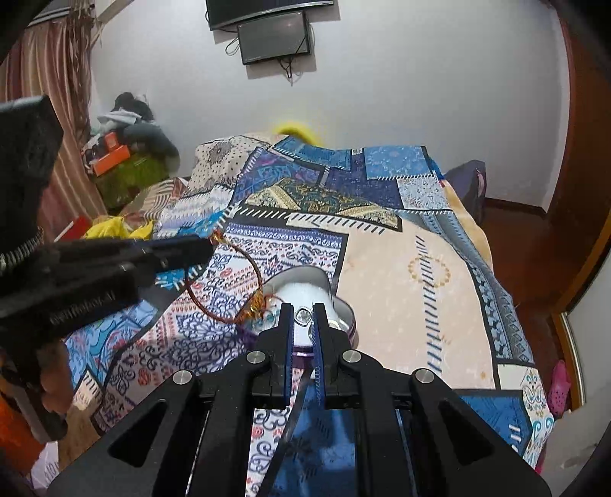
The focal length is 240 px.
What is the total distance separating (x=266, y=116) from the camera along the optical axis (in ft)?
4.139

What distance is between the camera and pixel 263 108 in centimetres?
123.2

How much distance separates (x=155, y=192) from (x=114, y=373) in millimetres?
1088

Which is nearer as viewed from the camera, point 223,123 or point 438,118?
point 438,118

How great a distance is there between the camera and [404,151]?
61.8cm

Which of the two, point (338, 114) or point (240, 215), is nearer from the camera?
point (240, 215)

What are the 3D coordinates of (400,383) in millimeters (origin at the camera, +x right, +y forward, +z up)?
(35, 66, -44)

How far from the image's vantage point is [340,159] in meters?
0.730

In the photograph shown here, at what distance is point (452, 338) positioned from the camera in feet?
0.549

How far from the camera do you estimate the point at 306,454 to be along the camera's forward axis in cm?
11.8

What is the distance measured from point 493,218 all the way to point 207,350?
5.893 ft

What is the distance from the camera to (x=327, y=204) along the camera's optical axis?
345 millimetres

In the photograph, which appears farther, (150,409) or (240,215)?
(240,215)

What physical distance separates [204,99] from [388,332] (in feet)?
5.395

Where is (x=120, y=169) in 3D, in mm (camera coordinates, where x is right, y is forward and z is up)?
(-1152, 1137, 545)

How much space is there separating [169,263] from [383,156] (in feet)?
2.257

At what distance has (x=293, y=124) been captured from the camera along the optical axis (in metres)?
1.273
